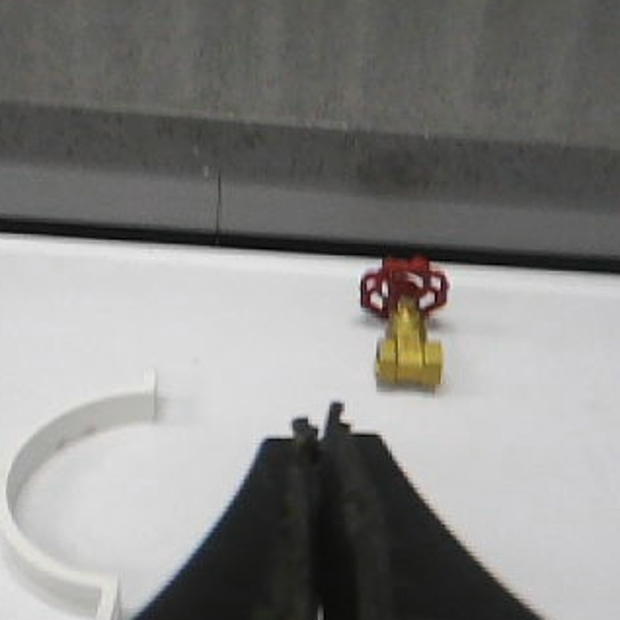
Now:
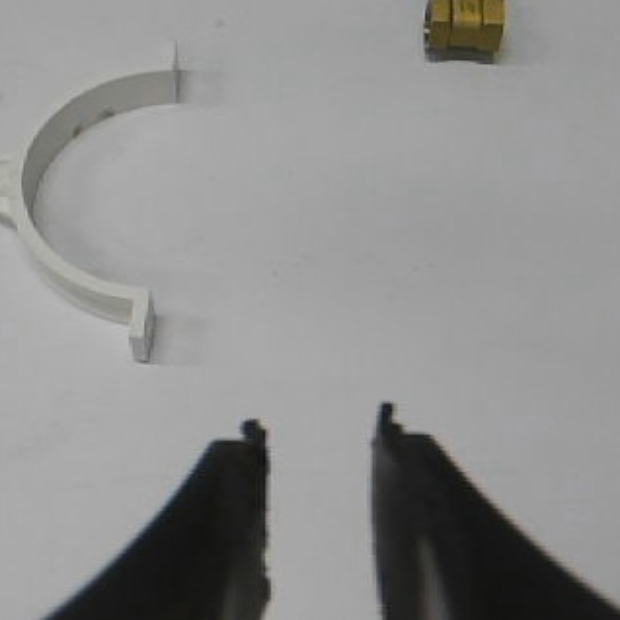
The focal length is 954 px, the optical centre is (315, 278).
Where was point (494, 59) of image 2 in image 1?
[436, 392]
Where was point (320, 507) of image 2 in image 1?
out of view
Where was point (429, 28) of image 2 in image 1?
[379, 365]
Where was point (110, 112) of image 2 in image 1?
[92, 428]
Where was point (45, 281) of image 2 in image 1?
[18, 577]
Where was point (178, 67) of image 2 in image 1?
[157, 391]
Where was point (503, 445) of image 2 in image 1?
out of view
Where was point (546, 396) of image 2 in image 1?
out of view
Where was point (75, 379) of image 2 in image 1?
out of view
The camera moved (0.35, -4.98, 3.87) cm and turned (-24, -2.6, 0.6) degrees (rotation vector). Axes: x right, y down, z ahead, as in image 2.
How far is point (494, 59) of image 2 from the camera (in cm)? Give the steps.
In image 1: (436, 392)
Lens distortion: small
Without the rotation = (436, 392) rotated by (24, 2.6, -0.6) degrees = (486, -19)
Shift in y = -19 − 59 = -78 px
Pixels from centre = -19 − 278 = -297 px
Depth = (focal length × move down − pixels from centre × move ahead) ÷ shift = (954 × (-4.98) − (-297) × 3.87) ÷ (-78) = (-4750.92 − (-1149.39)) ÷ (-78) = -3601.53 ÷ (-78) = 46.2 cm
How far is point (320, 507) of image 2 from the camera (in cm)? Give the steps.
In image 1: out of view, so can't triangulate
Estimated depth ≈ 33.2 cm
